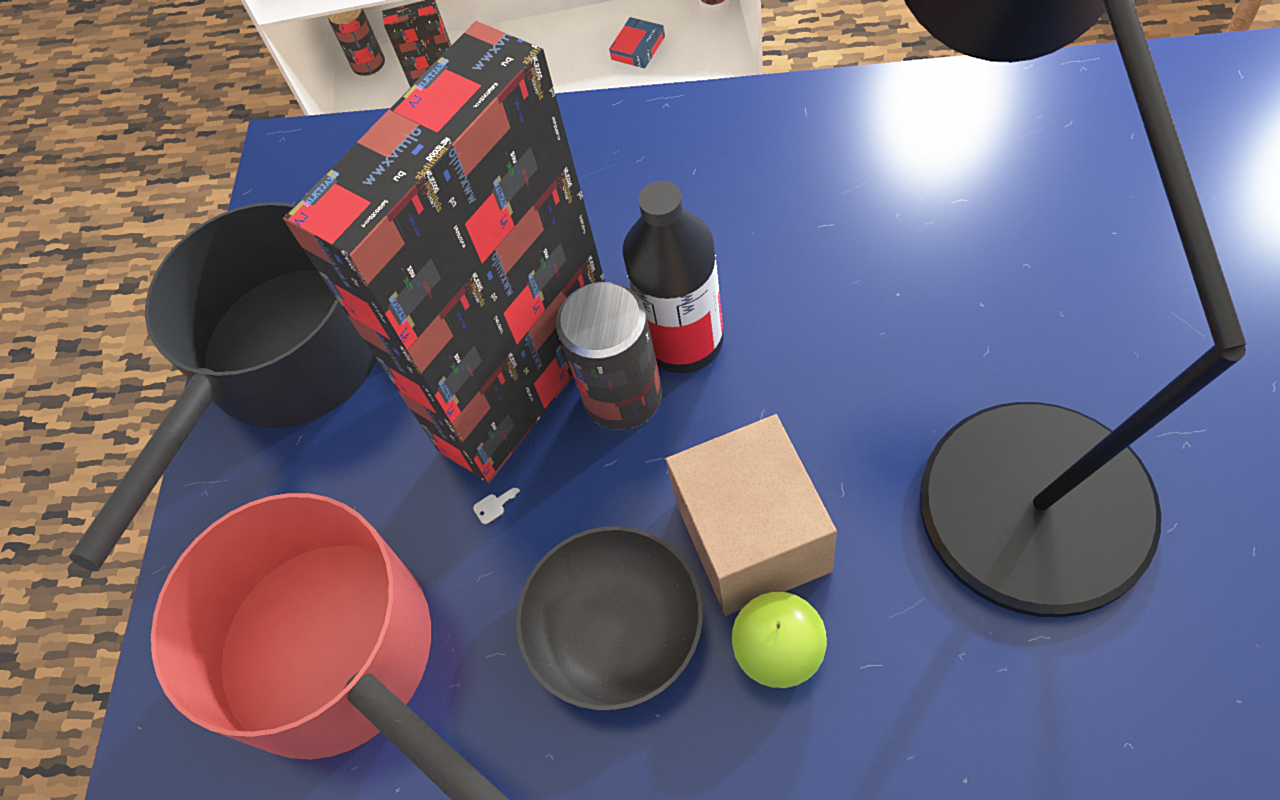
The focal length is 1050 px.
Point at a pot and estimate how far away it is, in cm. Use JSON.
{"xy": [235, 323], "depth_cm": 95.4}
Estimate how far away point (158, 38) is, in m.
2.16
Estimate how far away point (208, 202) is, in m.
1.93
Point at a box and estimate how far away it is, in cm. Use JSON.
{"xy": [460, 245], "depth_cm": 66.4}
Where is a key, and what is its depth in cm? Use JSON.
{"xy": [494, 506], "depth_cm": 83.4}
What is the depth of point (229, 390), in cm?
83.9
